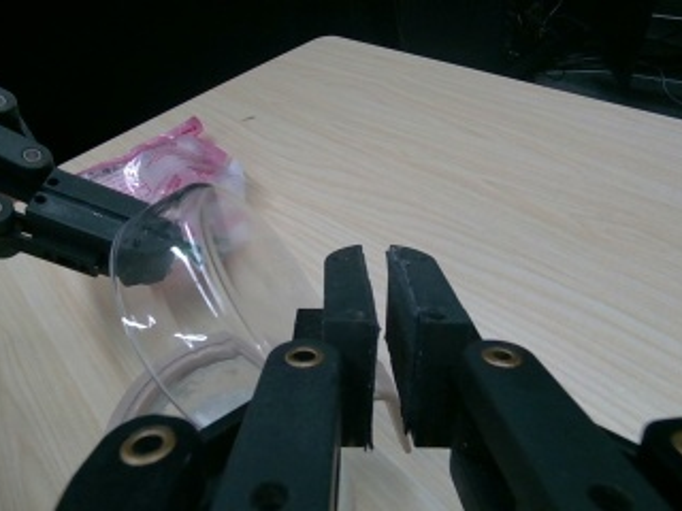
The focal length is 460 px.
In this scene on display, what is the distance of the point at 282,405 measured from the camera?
0.197ft

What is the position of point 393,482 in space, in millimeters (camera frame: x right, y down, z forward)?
(25, 111, 226)

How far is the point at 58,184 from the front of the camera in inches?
5.10

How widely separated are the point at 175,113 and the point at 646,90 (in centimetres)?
162.1

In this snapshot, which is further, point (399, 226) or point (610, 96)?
point (610, 96)

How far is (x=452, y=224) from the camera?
0.35 meters

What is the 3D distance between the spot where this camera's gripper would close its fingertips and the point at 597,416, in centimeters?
18.9

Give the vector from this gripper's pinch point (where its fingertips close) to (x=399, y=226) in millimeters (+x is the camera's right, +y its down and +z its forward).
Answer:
(37, -28, 242)

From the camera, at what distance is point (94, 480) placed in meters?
0.05

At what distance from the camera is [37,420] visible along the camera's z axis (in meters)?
0.28

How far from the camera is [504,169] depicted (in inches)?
15.22

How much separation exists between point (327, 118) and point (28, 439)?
0.38m

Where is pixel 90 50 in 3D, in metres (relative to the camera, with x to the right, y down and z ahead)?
(-0.510, -0.419, 0.930)

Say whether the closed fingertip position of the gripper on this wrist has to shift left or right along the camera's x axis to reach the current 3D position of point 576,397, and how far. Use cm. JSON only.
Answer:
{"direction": "right", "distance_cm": 11.6}

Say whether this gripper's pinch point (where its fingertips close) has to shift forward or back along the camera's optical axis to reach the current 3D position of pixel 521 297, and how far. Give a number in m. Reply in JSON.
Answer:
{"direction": "forward", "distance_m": 0.180}

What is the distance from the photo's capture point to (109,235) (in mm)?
129

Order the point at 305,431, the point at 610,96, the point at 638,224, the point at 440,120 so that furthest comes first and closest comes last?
the point at 610,96 > the point at 440,120 > the point at 638,224 > the point at 305,431

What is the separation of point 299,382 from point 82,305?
0.34 m

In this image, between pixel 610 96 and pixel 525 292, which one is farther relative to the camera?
pixel 610 96

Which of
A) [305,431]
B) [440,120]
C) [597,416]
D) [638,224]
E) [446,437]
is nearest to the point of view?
[305,431]

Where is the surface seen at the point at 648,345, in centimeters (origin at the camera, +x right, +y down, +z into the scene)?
(17.1, 5.0, 25.8)

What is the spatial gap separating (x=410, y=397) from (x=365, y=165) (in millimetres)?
355

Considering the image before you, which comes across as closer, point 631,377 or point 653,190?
point 631,377

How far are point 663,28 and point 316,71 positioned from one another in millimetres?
1869

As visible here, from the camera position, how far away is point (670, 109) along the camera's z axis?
145.8 centimetres

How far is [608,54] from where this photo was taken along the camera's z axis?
1.52 metres

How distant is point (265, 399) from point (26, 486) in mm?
270
